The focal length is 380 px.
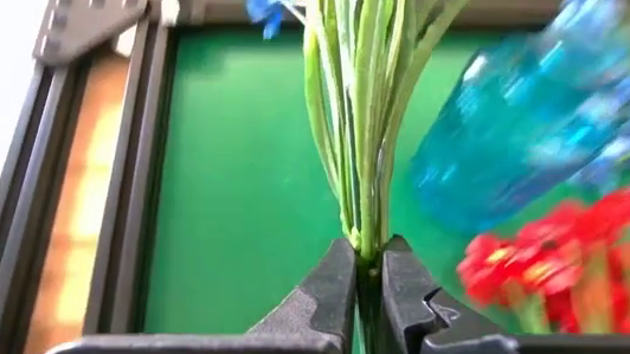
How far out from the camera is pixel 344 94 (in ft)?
0.332

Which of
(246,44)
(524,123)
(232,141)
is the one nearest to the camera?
(524,123)

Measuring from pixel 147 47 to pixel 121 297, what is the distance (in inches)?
5.86

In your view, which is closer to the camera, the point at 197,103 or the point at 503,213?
the point at 503,213

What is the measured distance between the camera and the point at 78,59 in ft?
0.762

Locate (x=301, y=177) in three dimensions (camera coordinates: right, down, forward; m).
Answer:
(-0.008, 0.000, 0.225)

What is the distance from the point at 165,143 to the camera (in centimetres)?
22.8

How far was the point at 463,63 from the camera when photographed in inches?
10.64

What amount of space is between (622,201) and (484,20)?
16.6 centimetres

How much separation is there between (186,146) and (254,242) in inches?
2.86

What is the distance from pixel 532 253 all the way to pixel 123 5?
0.273 m

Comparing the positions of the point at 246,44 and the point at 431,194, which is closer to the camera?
the point at 431,194

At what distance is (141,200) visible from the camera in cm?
20.1

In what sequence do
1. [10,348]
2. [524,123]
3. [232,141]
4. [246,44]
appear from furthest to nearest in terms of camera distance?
[246,44]
[232,141]
[10,348]
[524,123]

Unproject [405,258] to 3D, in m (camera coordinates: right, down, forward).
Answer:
(0.021, 0.019, 0.088)

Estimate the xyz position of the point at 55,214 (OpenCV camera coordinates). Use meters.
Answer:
(-0.141, 0.021, 0.208)

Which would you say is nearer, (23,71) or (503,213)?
(503,213)

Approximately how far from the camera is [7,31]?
0.817ft

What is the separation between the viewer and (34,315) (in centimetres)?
18.8

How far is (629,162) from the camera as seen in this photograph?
8.80 inches

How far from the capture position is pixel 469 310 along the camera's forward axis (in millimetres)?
65

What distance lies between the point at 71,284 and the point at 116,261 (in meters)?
0.031

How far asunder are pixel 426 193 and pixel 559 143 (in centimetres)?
7.5
